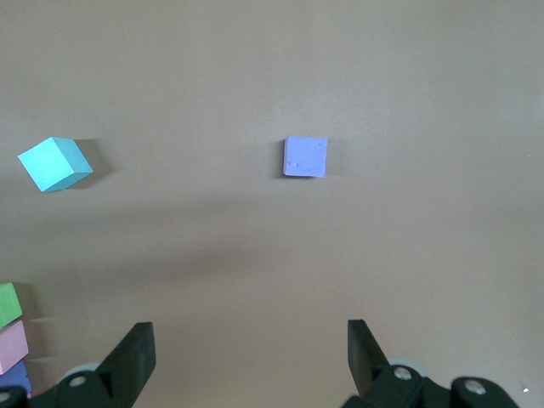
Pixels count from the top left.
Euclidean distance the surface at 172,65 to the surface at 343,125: 12 in.
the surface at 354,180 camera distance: 23 in.
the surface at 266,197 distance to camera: 22 in.
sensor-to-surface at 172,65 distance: 21 in.
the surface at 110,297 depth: 23 in.
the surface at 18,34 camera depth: 20 in.
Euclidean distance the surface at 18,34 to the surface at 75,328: 20 in.
